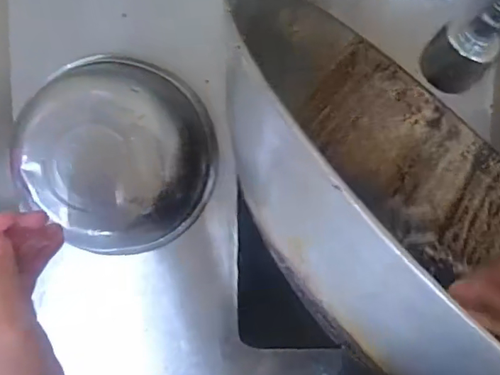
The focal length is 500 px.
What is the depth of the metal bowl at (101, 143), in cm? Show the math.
Edges: (11, 155), (216, 155)
Physical size ≈ 19.5 cm
Size in the image = 216 - 11 = 205 px
Depth = focal length * physical size / size in the image = 500 * 19.5 / 205 = 47.6 cm
